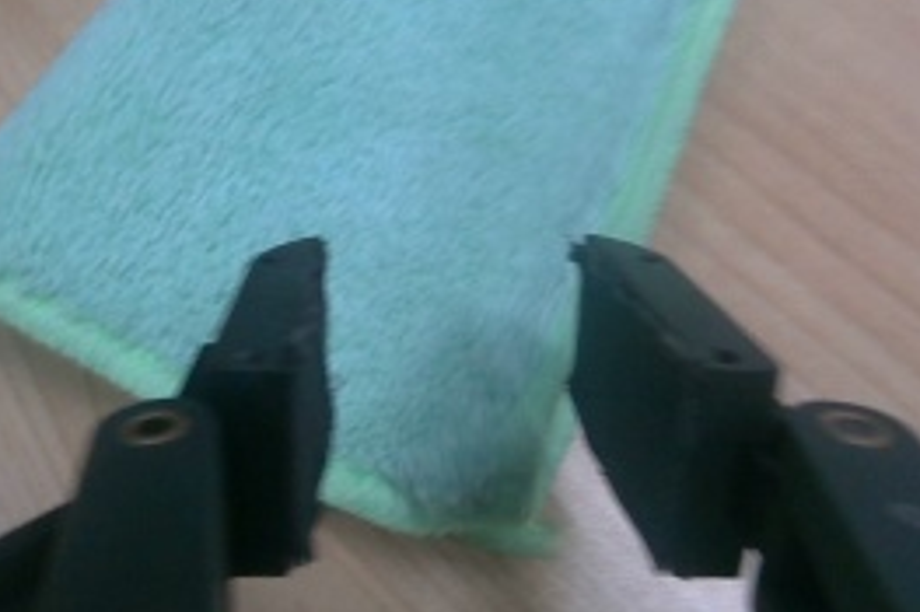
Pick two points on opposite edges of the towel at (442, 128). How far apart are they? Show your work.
Actual size ≈ 12.8 cm
Edges: (104, 7), (657, 205)
Size in pixels = √((657 - 104)² + (205 - 7)²) = 587 px
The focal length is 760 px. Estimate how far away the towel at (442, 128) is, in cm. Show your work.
Depth = focal length · actual size / size in pixels = 760 · 12.8 / 587 = 16.6 cm
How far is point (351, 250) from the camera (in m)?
0.145
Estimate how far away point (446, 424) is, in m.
0.132
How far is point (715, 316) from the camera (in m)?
0.080
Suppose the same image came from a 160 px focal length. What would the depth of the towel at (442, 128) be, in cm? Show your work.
Depth = focal length · actual size / size in pixels = 160 · 12.8 / 587 = 3.5 cm
